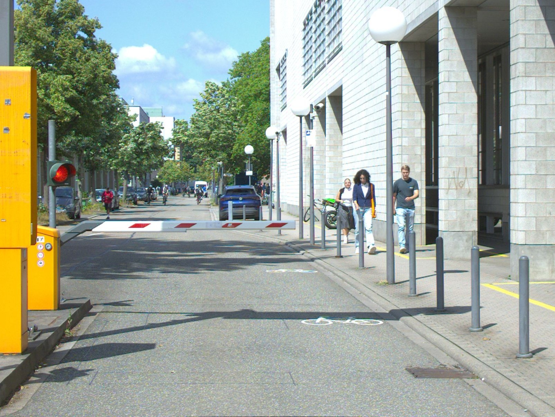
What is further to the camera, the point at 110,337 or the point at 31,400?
the point at 110,337

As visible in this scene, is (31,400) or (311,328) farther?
(311,328)

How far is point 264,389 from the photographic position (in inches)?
347

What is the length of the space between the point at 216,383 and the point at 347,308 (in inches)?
229

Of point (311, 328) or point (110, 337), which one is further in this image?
point (311, 328)

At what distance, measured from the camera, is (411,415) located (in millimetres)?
7946

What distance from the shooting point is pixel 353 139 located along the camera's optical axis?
127ft

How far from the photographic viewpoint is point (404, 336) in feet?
39.6

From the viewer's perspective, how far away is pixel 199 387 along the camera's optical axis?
8.95 m

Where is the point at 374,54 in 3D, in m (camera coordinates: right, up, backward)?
(2.75, 4.33, -33.66)

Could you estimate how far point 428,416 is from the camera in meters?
7.94

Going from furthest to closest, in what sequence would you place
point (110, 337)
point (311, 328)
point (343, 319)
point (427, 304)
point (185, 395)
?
1. point (427, 304)
2. point (343, 319)
3. point (311, 328)
4. point (110, 337)
5. point (185, 395)

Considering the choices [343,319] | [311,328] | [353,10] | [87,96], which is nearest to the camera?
[311,328]

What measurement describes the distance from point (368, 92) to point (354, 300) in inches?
791

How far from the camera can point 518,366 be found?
9.76 meters

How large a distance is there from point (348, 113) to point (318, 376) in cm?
3484

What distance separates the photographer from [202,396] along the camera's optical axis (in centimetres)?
851

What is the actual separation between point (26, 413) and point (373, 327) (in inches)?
223

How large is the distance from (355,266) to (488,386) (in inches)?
479

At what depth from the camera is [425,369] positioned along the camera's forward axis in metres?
9.93

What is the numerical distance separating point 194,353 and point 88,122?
144 feet

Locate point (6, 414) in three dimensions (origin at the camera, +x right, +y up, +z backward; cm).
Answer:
(-175, -132, -768)

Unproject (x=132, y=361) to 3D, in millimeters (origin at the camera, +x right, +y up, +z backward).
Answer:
(-1231, -1289, -10078)
